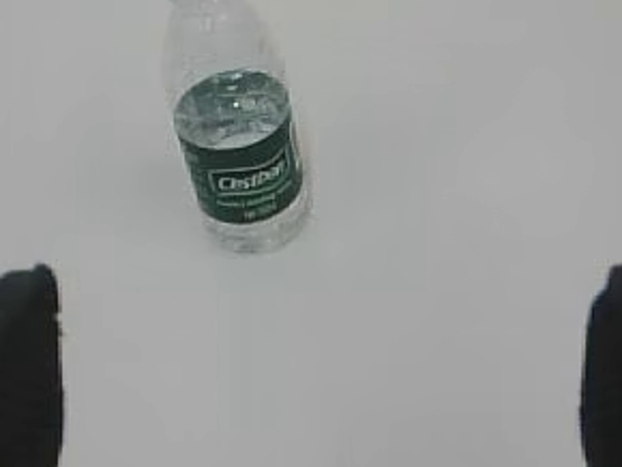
The range from the camera to the surface at (93, 108) is 65 centimetres.
The range from the camera to the bottle at (237, 125) is 49 centimetres.
The range from the camera to the surface at (284, 294) is 53 centimetres.
